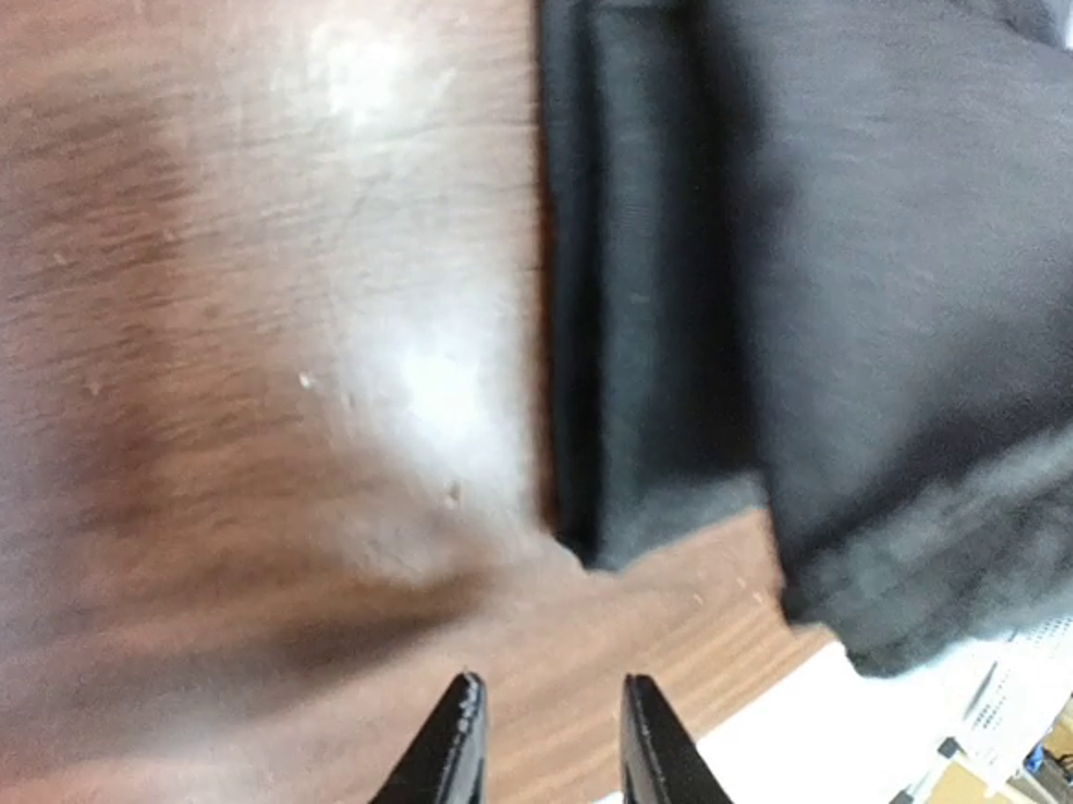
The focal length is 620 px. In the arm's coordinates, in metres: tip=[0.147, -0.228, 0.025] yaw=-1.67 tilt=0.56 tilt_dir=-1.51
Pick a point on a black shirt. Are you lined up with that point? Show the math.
Black shirt: pixel (827, 289)
Where the gripper would land: (493, 627)
Offset right in the picture ≈ 0.030 m
Offset up in the picture ≈ 0.068 m
Picture right, in the arm's axes = (cos(yaw), sin(yaw)) = (cos(-1.67), sin(-1.67)) = (-0.099, -0.995)
Picture up, in the arm's axes = (-sin(yaw), cos(yaw)) = (0.995, -0.099)
Move = offset right * picture right + offset up * picture up = 0.030 * (-0.099, -0.995) + 0.068 * (0.995, -0.099) = (0.065, -0.037) m
New position = tip + move = (0.147, -0.228) + (0.065, -0.037) = (0.212, -0.265) m
Distance to move = sqrt(0.065^2 + (-0.037)^2) = 0.075 m
Lined up (within 0.02 m)? 0.075 >= 0.02, so no
